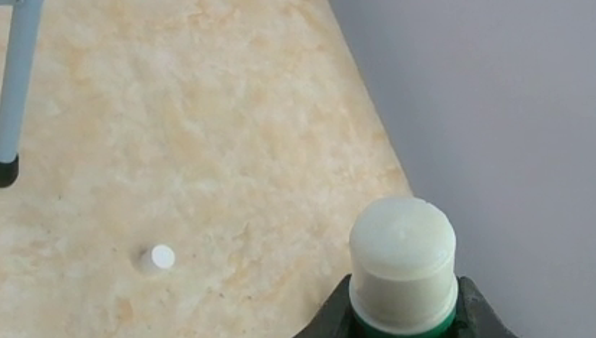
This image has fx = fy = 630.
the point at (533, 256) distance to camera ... 77.0 centimeters
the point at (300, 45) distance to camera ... 77.3 centimeters
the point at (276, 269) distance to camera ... 60.5 centimeters
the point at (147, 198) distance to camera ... 54.5 centimeters
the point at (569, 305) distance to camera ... 74.6 centimeters
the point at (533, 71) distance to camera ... 73.9 centimeters
